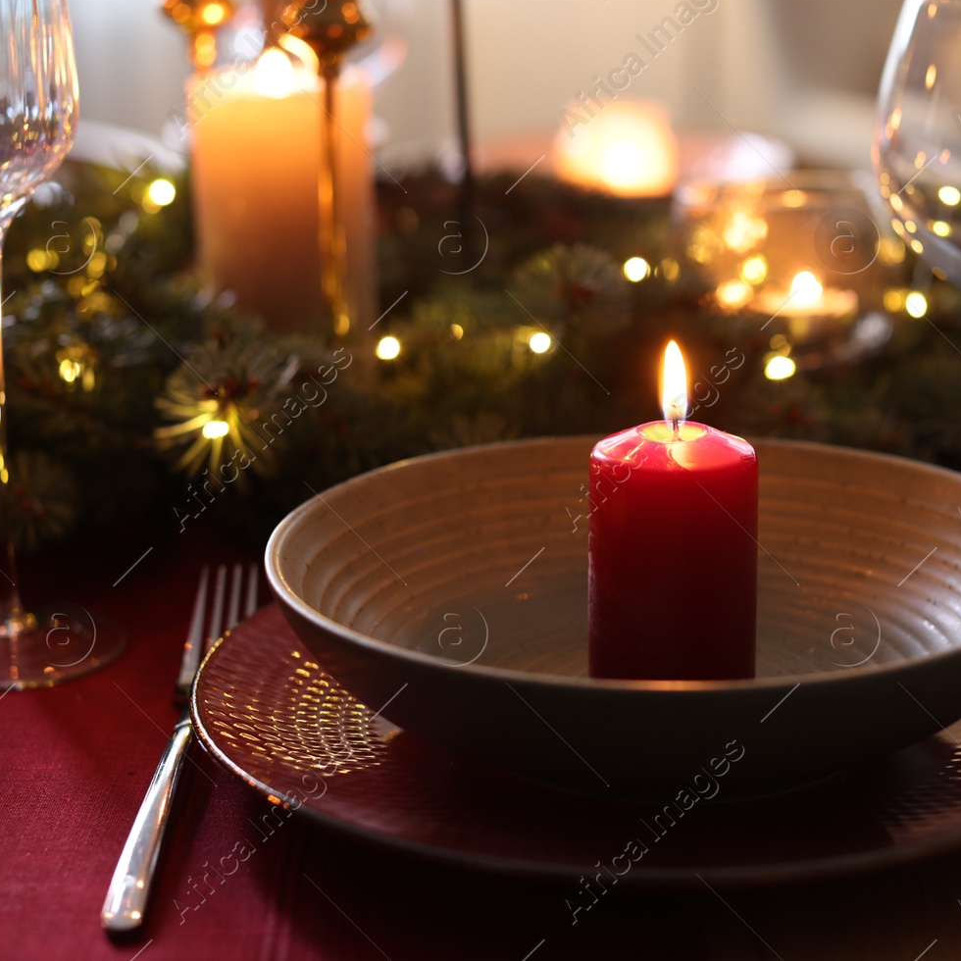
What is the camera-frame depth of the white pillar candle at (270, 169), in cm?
86.7
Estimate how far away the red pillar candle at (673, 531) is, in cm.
46.3
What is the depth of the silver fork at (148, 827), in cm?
44.8
